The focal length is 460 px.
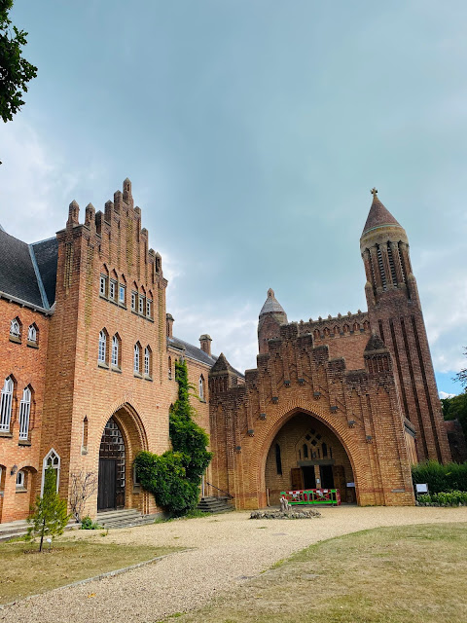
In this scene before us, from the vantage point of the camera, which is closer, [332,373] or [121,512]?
[121,512]

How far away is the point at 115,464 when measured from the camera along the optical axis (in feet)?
68.7

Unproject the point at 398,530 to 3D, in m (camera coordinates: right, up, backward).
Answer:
(4.80, -6.36, -13.50)

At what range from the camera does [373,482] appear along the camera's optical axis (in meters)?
24.6

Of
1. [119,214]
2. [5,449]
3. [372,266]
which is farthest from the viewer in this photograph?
[372,266]

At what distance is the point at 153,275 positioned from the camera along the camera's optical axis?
25547 mm

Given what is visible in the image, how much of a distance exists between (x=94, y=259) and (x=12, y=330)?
16.2 ft

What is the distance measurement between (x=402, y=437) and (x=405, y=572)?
18179mm

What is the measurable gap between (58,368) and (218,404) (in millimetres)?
12745

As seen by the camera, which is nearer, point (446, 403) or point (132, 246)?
point (132, 246)

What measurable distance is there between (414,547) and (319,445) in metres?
19.3

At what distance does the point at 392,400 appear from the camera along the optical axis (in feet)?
81.8

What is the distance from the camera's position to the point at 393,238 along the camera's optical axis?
47969 millimetres

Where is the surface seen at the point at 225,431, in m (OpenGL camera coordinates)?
(-0.51, -7.41, -28.61)

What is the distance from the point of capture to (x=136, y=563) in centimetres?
923

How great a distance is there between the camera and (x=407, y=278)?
152 feet

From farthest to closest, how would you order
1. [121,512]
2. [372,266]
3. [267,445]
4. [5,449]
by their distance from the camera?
1. [372,266]
2. [267,445]
3. [121,512]
4. [5,449]

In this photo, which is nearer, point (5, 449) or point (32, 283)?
point (5, 449)

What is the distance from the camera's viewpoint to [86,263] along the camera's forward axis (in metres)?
20.2

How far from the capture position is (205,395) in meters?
29.3

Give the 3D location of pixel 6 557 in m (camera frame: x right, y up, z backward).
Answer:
(-5.11, -5.53, -10.44)

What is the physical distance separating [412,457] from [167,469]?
1863 cm

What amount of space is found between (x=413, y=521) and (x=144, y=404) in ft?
41.1
